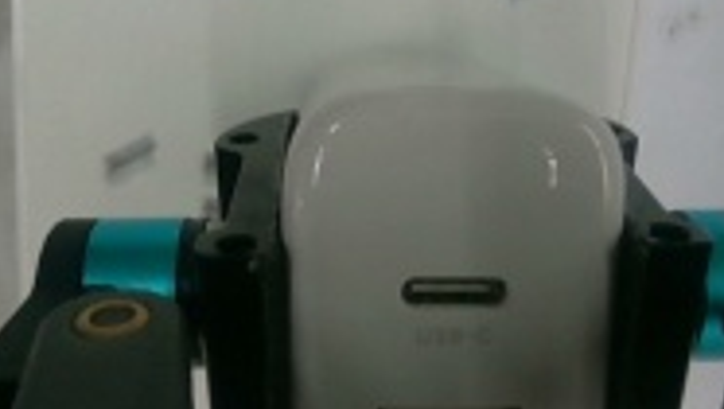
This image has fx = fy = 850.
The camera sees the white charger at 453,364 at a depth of 63 mm.
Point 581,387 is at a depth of 64 mm.
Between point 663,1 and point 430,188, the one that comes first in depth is point 430,188.
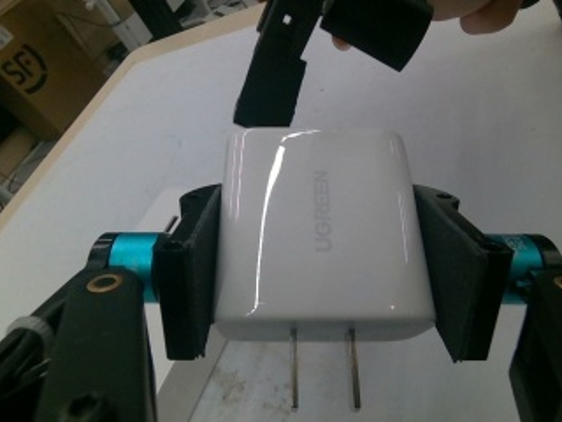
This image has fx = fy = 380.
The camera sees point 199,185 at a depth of 305 mm.
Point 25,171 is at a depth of 2264 mm.
